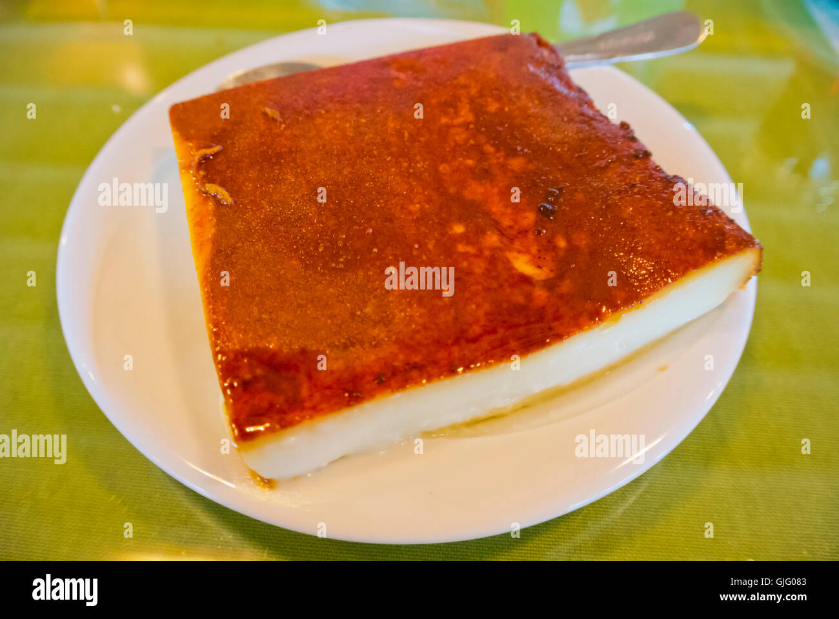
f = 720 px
Prompt: Does a 7.1 centimetres opening suffice to grasp the white ceramic plate across its width?
Response: No

Prompt: Which one's longer overall, the metal spoon or the slice of pudding?
Response: The metal spoon

Prompt: What's the depth to the white ceramic plate? [centimeters]
Response: Around 15.4 centimetres

Prompt: From where this photo was taken, how far away is the slice of pudding? [centimeters]
Response: Around 16.7 centimetres

Prompt: what is distance of the metal spoon to the camera
[centimeters]
Response: Around 23.4 centimetres

